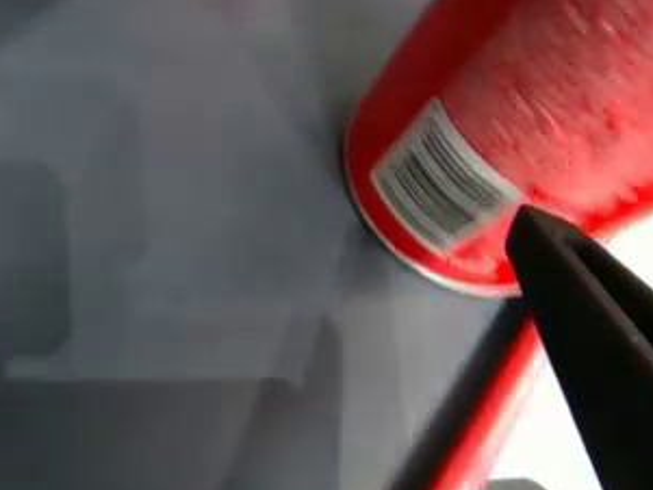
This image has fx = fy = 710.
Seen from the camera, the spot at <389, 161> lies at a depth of sixteen centimetres.
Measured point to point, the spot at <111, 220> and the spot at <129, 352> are three centimetres apart.
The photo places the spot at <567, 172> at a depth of thirteen centimetres.
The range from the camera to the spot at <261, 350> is sixteen centimetres.
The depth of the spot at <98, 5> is eighteen centimetres.
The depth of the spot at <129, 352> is fifteen centimetres.
